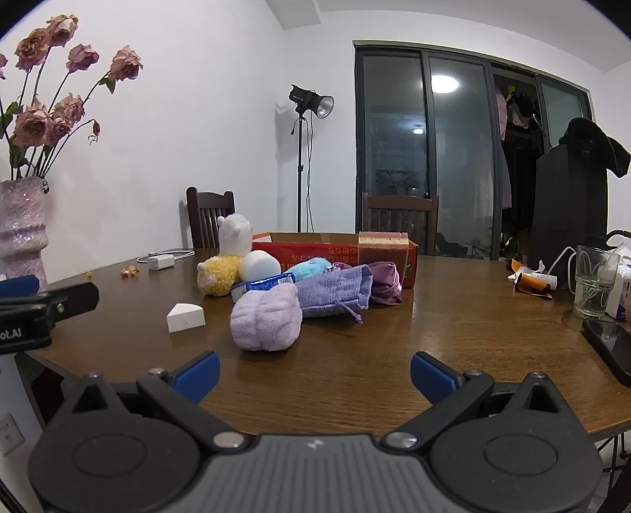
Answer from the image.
Please tell me the depth of the white wedge sponge at 185,317 as seen from the camera. I need it in cm. -> Approx. 30.3 cm
Work out whether the brown-pink sponge at 383,245 or the lilac folded towel at 266,318 is the more distant one. -> The brown-pink sponge
Does the lilac drawstring pouch at 335,292 or the white foam cylinder at 259,265 sit farther from the camera? -> The white foam cylinder
what depth is point 501,373 at
I need it in cm. -> Approx. 20.9 cm
How far apart are the lilac folded towel at 266,318 and point 137,259 in real space, point to point (cm)? -> Approx. 75.7 cm
